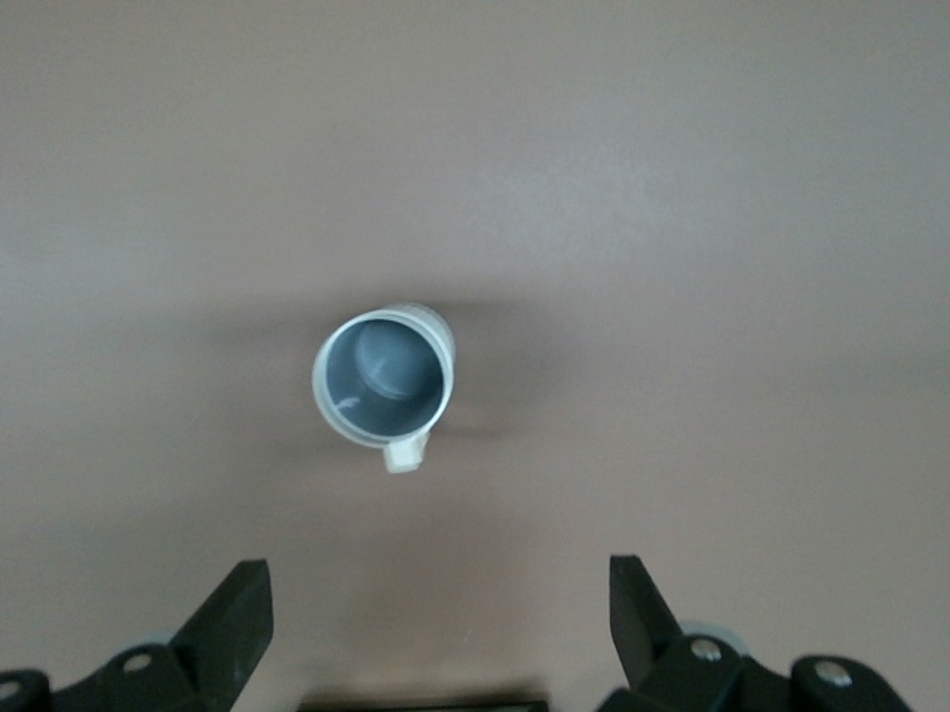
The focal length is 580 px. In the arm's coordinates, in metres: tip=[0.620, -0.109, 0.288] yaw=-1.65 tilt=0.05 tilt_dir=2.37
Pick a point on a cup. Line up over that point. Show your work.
Cup: pixel (383, 370)
Spot straight below the gripper: (473, 377)
Gap right in the picture ≈ -0.070 m
Gap up in the picture ≈ 0.007 m
Picture right, in the arm's axes = (cos(yaw), sin(yaw)) = (cos(-1.65), sin(-1.65)) = (-0.079, -0.997)
Picture up, in the arm's axes = (-sin(yaw), cos(yaw)) = (0.997, -0.079)
Move = gap right × picture right + gap up × picture up = -0.070 × (-0.079, -0.997) + 0.007 × (0.997, -0.079) = (0.013, 0.069) m
Target = tip + move = (0.620, -0.109) + (0.013, 0.069) = (0.633, -0.040) m
Length of the move = √(0.013² + 0.069²) = 0.070 m
Lined up before moving (within 0.02 m)? 0.070 ≥ 0.02, so no
